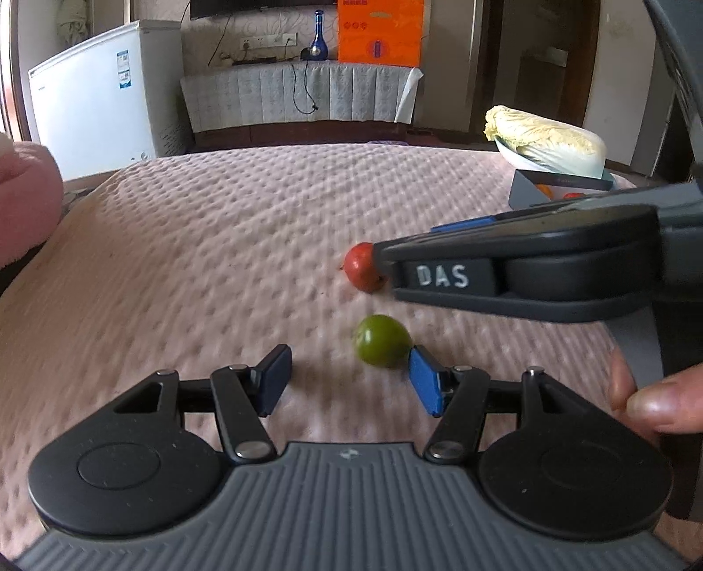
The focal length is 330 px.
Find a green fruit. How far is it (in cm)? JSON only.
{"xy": [382, 340], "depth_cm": 16.2}
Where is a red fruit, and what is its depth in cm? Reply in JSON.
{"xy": [360, 268], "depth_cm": 20.4}
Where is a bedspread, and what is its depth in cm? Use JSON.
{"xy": [191, 264], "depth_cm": 23.2}
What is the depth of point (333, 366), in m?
0.17
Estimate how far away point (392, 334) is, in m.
0.16
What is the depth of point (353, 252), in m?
0.21
